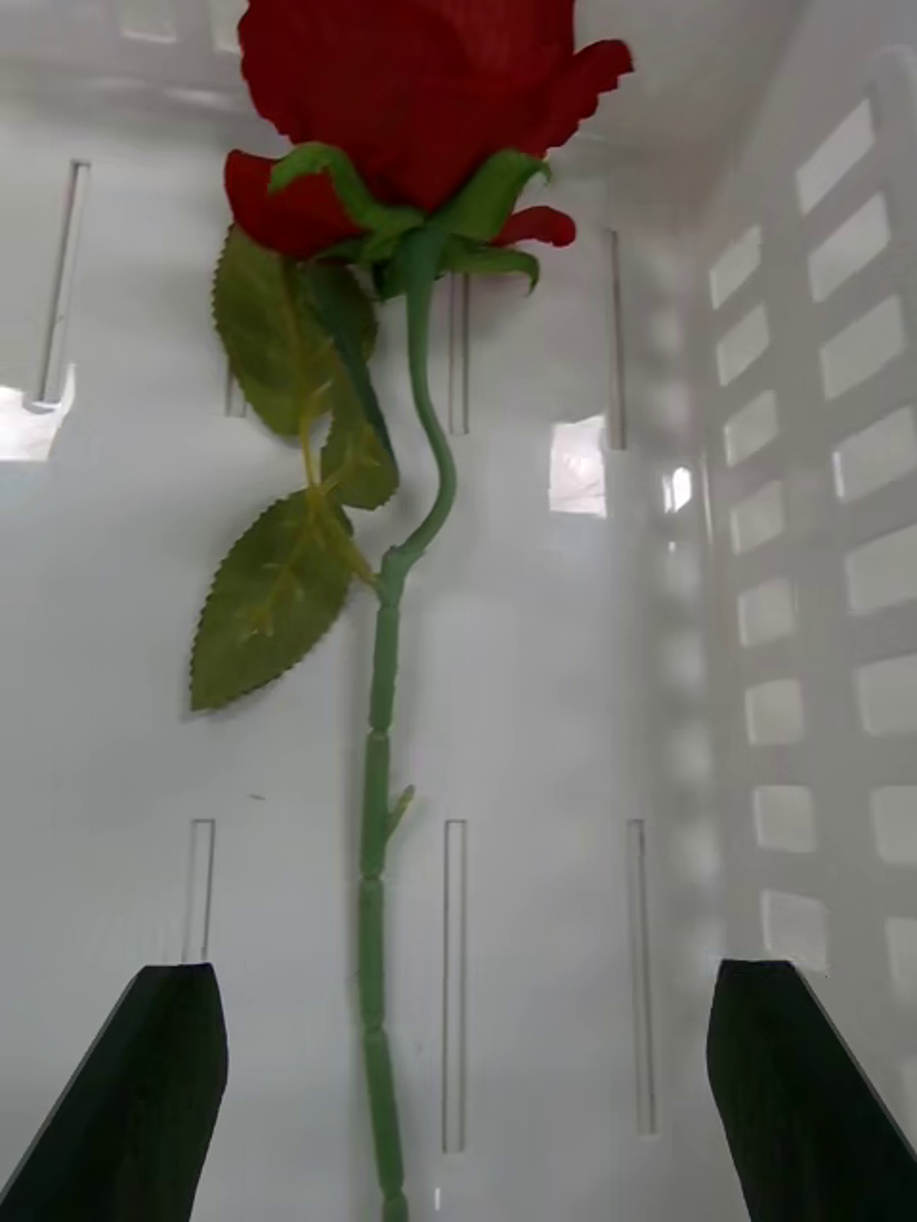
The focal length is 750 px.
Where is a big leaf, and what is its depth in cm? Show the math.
Location: (285, 583)
Edge pixels: (221, 707), (324, 500)
Span in the image = √((324 − 221)² + (707 − 500)²) = 231 px
Real span ≈ 5.8 cm
Depth = focal length × real span / span in the image = 750 × 5.8 / 231 = 18.8 cm
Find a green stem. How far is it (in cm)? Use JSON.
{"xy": [421, 256], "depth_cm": 19.1}
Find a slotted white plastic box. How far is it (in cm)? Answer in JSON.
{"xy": [663, 652], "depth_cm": 20.1}
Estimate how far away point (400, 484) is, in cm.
20.6
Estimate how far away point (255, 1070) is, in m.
0.17
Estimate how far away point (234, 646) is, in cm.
18.4
